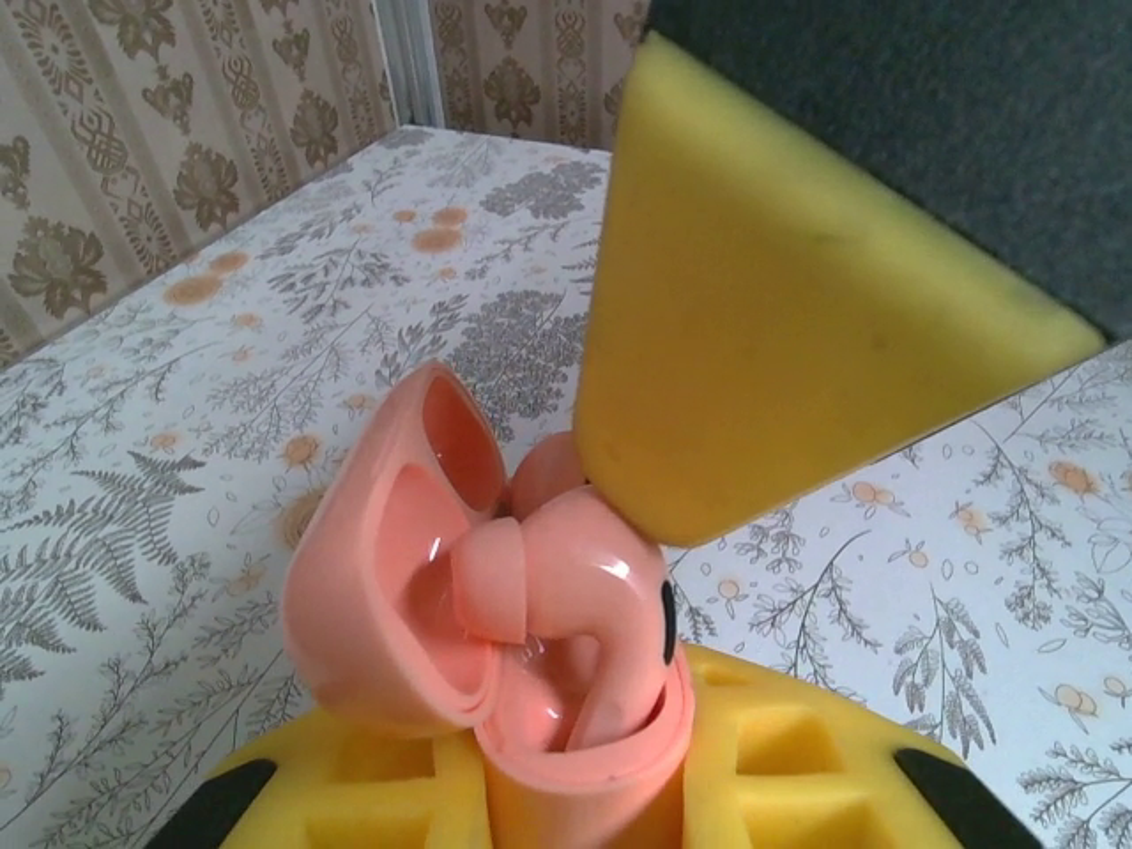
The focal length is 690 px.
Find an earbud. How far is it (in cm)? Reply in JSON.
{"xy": [563, 573], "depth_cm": 6.0}
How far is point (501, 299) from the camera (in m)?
0.478
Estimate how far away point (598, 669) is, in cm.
6.4
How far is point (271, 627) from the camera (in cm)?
29.5
